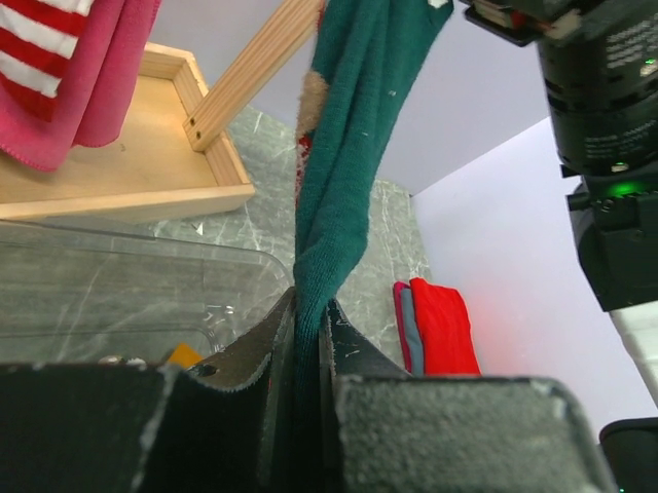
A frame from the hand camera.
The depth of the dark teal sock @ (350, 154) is 13 centimetres.
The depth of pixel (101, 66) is 34 centimetres.
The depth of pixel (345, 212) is 13 centimetres.
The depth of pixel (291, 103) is 75 centimetres.
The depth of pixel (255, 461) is 6 centimetres.
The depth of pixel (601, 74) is 18 centimetres.
